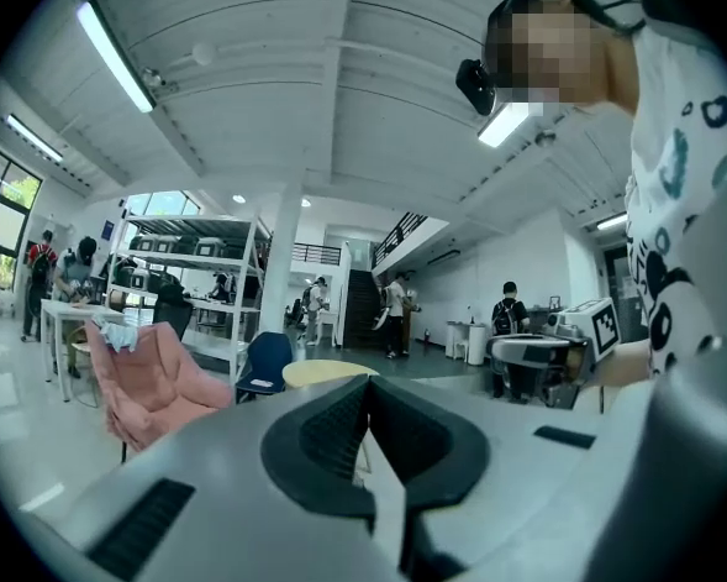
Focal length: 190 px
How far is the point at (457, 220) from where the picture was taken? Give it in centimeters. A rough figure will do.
Approximately 270 cm.
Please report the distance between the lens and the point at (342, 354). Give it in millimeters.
Looks like 3529 mm.
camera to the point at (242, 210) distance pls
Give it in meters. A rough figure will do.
Roughly 6.79 m.
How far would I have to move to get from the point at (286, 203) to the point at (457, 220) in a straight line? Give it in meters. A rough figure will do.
About 2.57 m.
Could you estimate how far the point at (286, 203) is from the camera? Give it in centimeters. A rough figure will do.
Somewhere near 210 cm.
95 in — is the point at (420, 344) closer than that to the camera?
No
